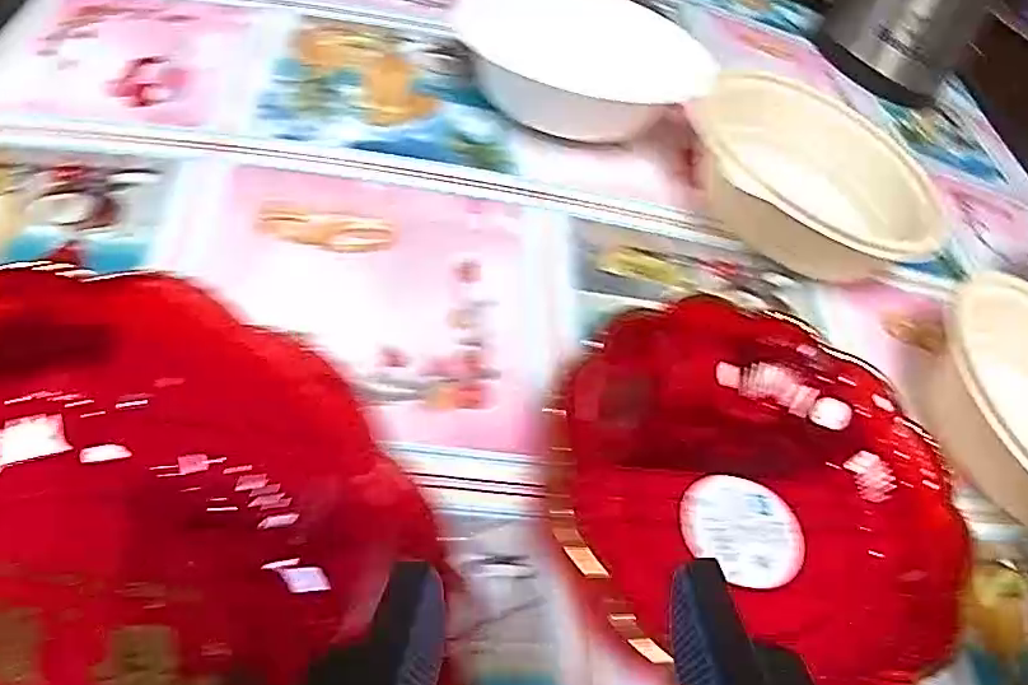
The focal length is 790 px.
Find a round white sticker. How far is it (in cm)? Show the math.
Position in the image: (737, 522)
Endpoints: (689, 486), (796, 574)
Span in pixels = sqrt((796 - 689)^2 + (574 - 486)^2) = 139 px
Physical span: about 4.9 cm
Distance = focal length * physical span / span in pixels = 790 * 4.9 / 139 = 27.8 cm
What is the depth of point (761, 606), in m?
0.24
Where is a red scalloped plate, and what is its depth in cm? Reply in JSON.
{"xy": [709, 424], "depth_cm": 28.0}
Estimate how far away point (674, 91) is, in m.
0.35
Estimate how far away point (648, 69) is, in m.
0.40
